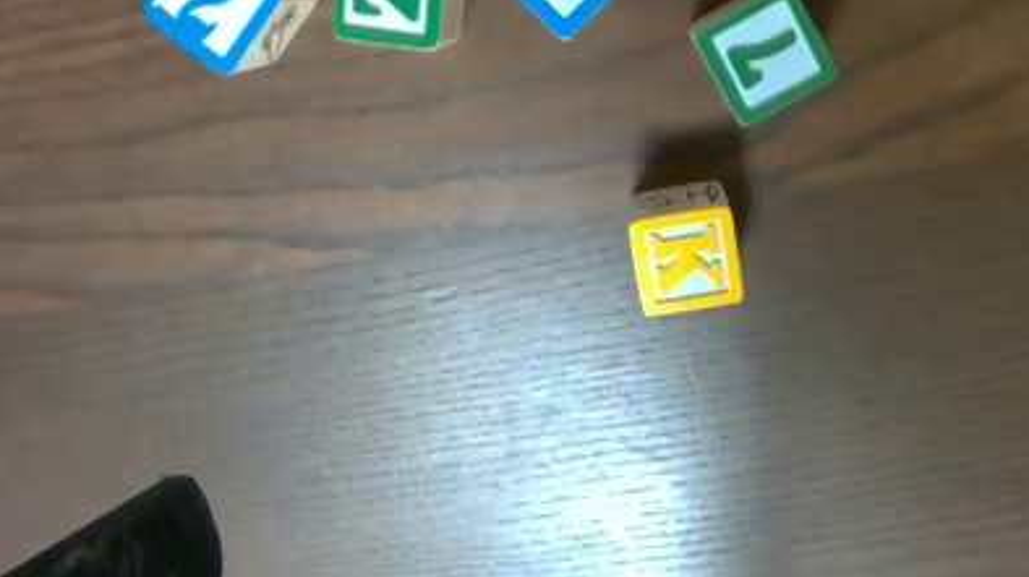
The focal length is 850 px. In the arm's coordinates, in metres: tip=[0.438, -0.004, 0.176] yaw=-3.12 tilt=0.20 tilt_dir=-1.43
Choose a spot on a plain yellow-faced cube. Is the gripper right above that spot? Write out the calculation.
Plain yellow-faced cube: pixel (685, 246)
Spot straight below the gripper: (631, 198)
Offset right in the picture ≈ 0.016 m
Offset up in the picture ≈ -0.010 m
Picture right, in the arm's axes = (cos(yaw), sin(yaw)) = (cos(-3.12), sin(-3.12)) = (-1.000, -0.022)
Picture up, in the arm's axes = (-sin(yaw), cos(yaw)) = (0.022, -1.000)
Move = offset right × picture right + offset up × picture up = 0.016 × (-1.000, -0.022) + (-0.010) × (0.022, -1.000) = (-0.016, 0.010) m
New position = tip + move = (0.438, -0.004) + (-0.016, 0.010) = (0.422, 0.006) m
Distance to move = √((-0.016)² + 0.010²) = 0.019 m
Lined up (within 0.02 m)? 0.019 < 0.02, so yes
